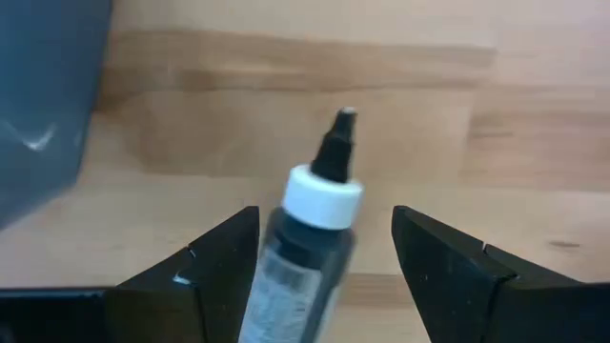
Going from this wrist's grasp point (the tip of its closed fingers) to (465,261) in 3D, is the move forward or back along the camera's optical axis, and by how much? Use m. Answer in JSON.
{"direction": "back", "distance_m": 0.041}

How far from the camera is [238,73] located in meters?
0.124

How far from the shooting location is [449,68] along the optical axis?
0.121 meters

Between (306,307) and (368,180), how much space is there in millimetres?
57

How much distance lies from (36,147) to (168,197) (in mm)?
54

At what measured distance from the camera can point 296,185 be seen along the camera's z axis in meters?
0.108

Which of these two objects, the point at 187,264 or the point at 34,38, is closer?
the point at 187,264

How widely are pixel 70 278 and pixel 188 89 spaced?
0.112 meters

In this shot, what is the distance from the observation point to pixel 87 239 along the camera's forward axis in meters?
0.145

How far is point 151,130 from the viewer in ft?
0.428

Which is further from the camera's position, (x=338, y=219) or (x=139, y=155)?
(x=139, y=155)

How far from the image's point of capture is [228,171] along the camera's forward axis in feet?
0.441

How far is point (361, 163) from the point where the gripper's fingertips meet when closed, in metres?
0.034

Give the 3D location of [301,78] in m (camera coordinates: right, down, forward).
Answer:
(-0.001, -0.036, 0.124)

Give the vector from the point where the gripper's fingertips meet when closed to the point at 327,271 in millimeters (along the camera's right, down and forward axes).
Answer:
(-2, 17, 1)

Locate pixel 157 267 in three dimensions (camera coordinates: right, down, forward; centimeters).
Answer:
(-3.1, 2.0, 6.4)

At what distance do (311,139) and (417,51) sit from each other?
54mm

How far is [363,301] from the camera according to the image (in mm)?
148

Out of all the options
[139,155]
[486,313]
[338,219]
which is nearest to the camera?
[486,313]

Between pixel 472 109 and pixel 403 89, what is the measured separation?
29 millimetres

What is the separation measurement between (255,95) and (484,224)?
0.113 metres

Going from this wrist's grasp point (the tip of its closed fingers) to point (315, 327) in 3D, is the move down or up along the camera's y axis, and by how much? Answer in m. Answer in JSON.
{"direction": "down", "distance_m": 0.041}

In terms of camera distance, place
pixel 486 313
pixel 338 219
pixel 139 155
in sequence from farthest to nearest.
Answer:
pixel 139 155 > pixel 338 219 > pixel 486 313

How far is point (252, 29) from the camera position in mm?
120

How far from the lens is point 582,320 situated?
4.4cm

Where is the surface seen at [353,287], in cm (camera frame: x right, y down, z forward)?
(2.3, 5.6, 14.7)

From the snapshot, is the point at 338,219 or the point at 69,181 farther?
the point at 69,181
